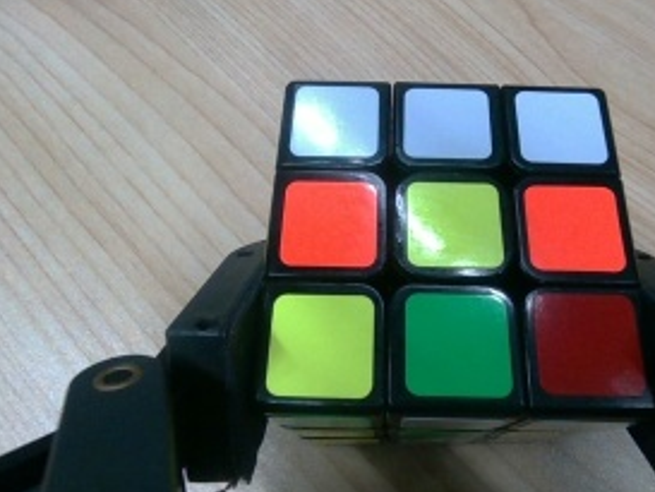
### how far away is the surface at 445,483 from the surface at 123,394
around 7.8 cm

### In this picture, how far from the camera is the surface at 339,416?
around 7.2 cm

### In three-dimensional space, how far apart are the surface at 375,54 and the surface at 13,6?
around 12.5 cm

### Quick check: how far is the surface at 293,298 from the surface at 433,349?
around 2.2 cm

